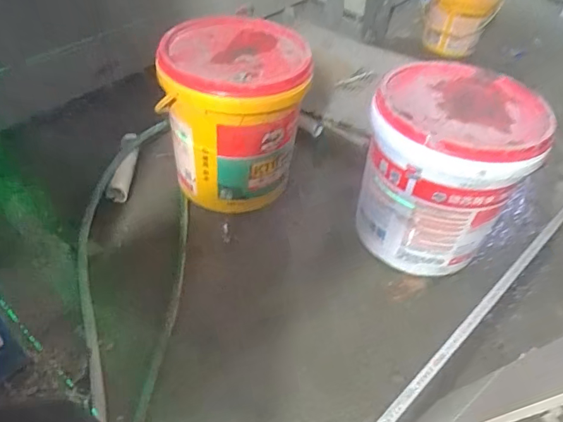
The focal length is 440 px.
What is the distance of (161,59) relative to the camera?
0.836 meters

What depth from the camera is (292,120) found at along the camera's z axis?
93.3cm

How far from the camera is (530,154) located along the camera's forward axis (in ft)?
2.393

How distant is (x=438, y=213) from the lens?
82.6 centimetres

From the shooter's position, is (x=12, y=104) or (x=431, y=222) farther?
(x=12, y=104)

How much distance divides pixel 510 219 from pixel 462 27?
33.34 inches

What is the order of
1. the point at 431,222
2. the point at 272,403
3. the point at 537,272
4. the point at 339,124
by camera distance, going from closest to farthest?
the point at 272,403 < the point at 431,222 < the point at 537,272 < the point at 339,124

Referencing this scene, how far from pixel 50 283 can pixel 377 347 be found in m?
0.645

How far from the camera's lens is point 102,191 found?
1.028 m

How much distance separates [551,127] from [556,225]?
42.9 cm

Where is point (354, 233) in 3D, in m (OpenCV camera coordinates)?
(0.168, 0.051, 1.022)

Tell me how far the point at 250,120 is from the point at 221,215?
287 mm

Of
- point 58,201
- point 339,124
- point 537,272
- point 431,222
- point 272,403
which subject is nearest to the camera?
point 272,403

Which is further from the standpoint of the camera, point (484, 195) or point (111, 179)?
point (111, 179)

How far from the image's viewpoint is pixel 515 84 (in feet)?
2.842

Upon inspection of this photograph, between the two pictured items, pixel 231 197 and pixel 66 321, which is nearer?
pixel 66 321

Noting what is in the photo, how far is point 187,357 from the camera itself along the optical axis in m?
0.779

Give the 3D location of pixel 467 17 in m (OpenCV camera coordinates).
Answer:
(0.668, -0.698, 1.582)

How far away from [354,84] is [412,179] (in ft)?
2.201

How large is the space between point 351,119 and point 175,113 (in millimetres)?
629

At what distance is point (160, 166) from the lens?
1126 mm

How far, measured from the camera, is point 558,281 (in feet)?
3.140

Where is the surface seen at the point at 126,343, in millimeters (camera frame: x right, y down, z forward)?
(-273, 233, 782)
